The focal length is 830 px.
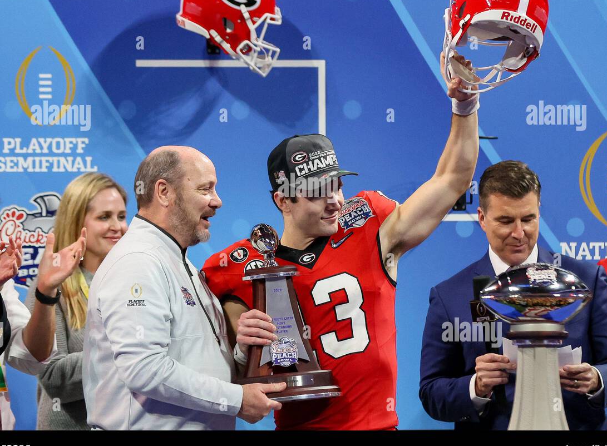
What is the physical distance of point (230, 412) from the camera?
98.8 inches

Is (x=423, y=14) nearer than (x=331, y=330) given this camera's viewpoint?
No

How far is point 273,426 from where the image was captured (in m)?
3.78

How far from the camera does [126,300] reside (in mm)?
2500

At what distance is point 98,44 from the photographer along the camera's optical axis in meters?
3.81

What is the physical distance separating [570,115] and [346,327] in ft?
5.66

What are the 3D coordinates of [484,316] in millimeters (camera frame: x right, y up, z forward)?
(595, -308, 2719)

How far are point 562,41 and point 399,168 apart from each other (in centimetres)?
96

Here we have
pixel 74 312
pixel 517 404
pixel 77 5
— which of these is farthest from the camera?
pixel 77 5

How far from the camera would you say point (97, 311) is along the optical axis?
8.49 feet

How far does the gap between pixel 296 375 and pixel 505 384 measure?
0.66 m

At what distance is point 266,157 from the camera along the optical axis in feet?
12.6

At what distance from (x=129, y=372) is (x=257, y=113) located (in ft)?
5.64

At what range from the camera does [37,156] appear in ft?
12.3

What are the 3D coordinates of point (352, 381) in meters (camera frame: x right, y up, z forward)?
(0.16, -0.53, 2.77)

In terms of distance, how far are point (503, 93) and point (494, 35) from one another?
105cm

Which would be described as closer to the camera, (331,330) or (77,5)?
(331,330)

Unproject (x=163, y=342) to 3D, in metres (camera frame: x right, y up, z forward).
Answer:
(-0.42, -0.36, 2.49)

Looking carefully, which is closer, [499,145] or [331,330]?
[331,330]

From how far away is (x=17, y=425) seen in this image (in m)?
3.76

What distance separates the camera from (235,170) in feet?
12.6

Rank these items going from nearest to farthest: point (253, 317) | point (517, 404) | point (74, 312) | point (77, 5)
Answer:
point (517, 404)
point (253, 317)
point (74, 312)
point (77, 5)
